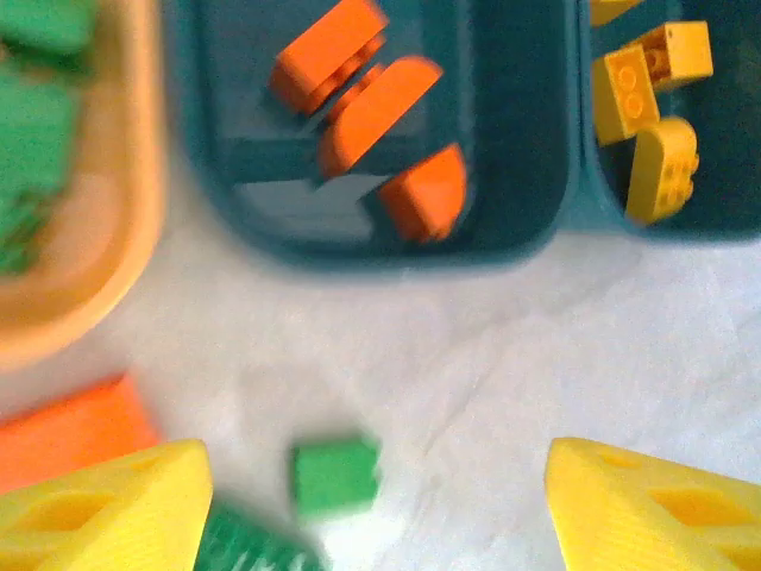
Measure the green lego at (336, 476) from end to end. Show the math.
Actual size ≈ 4.0 cm
Edge pixels: (292, 481), (375, 472)
Size in pixels = √((375 − 292)² + (481 − 472)²) = 83 px
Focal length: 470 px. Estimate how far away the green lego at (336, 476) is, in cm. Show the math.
Depth = focal length × actual size ÷ size in pixels = 470 × 4.0 ÷ 83 = 22.7 cm
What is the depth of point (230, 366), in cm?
21.4
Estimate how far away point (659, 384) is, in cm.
32.2
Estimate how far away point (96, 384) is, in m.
0.19
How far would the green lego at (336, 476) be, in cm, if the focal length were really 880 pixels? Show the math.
Depth = focal length × actual size ÷ size in pixels = 880 × 4.0 ÷ 83 = 42.4 cm
